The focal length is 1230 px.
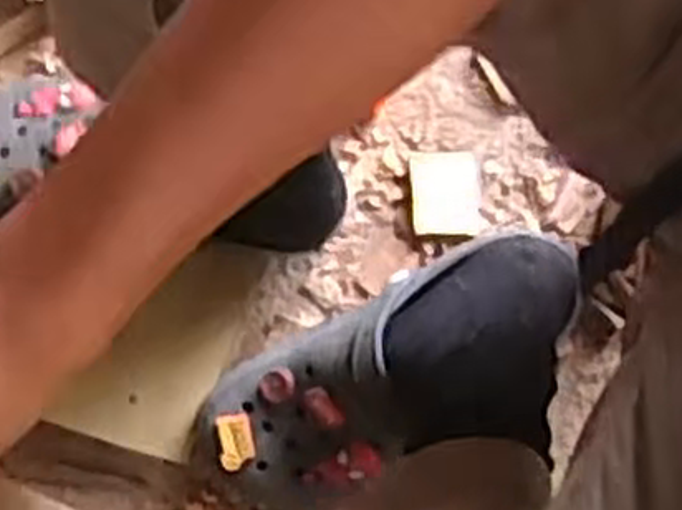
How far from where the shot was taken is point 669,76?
1.574ft

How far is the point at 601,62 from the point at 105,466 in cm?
46.5

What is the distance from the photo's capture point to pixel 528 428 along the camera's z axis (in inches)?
25.33

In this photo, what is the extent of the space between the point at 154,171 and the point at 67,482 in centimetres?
44.5

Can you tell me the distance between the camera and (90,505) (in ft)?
2.640

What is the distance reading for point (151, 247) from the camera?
0.426 m

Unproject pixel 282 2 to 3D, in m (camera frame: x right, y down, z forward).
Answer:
(-0.018, -0.077, 0.377)

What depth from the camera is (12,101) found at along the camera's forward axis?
77.2 centimetres

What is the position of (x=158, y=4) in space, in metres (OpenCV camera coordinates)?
(-0.080, -0.111, 0.548)

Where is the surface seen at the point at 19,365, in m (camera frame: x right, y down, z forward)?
(-0.110, 0.037, 0.436)

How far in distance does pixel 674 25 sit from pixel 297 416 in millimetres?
378

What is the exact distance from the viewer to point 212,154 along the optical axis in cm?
40.8

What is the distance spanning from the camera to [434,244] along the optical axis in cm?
82.7

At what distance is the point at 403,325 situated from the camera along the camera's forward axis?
28.10 inches

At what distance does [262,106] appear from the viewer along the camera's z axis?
1.303ft

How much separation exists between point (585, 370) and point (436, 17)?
1.532ft

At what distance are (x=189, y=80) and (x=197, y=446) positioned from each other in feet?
1.444
